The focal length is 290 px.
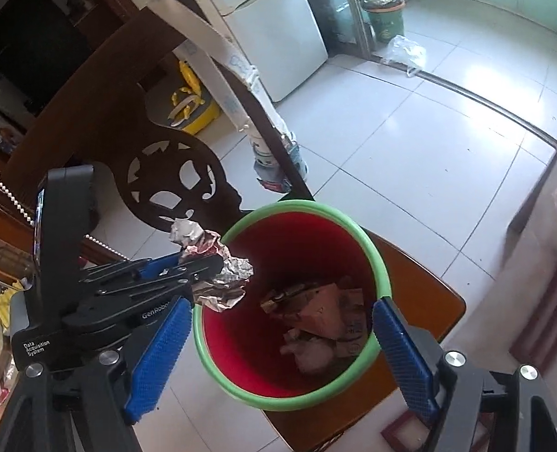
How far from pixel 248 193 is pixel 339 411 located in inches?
40.25

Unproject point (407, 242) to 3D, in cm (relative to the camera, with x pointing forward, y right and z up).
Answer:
(92.6, 44.9, -5.6)

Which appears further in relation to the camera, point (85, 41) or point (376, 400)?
point (85, 41)

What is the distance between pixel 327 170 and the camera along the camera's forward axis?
46.67 inches

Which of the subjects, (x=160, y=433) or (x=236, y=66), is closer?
(x=236, y=66)

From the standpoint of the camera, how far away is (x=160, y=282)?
170mm

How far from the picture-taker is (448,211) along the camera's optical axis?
90.4cm

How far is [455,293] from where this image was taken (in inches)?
17.25

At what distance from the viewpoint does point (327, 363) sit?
0.403m

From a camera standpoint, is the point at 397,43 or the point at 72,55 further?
the point at 72,55

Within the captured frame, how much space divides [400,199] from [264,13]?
1.068 metres

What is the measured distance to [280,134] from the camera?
0.489 metres

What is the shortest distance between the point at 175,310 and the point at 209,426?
3.625 feet

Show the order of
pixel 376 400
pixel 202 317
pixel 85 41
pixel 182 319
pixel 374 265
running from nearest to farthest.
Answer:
pixel 182 319, pixel 374 265, pixel 202 317, pixel 376 400, pixel 85 41

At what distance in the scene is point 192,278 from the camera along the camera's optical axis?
0.644 ft

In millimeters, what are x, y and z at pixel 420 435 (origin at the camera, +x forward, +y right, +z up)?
(142, 100, -149)

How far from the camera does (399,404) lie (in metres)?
0.169

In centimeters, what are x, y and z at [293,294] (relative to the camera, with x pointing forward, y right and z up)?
(47.3, 2.5, -11.6)

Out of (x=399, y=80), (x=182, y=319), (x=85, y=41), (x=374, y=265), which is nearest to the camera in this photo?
(x=182, y=319)

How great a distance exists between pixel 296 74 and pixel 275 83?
14.4 cm

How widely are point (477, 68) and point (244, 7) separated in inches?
49.23

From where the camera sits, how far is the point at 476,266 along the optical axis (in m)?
0.786

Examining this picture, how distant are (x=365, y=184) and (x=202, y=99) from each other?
109.9 cm
